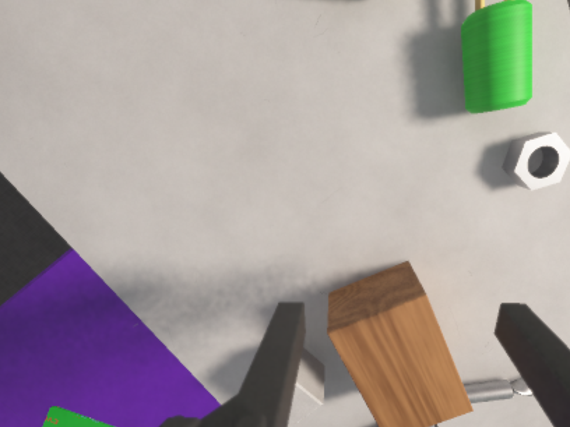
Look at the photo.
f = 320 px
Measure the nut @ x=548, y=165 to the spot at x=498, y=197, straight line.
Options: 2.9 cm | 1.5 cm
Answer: 2.9 cm
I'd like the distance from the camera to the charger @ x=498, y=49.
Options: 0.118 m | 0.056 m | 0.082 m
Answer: 0.118 m
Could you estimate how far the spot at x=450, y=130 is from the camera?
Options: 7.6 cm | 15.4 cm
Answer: 15.4 cm
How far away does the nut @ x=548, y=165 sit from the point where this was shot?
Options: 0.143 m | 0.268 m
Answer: 0.143 m
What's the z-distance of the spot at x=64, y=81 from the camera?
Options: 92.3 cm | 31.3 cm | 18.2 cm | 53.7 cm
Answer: 18.2 cm
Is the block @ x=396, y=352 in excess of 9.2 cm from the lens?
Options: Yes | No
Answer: Yes
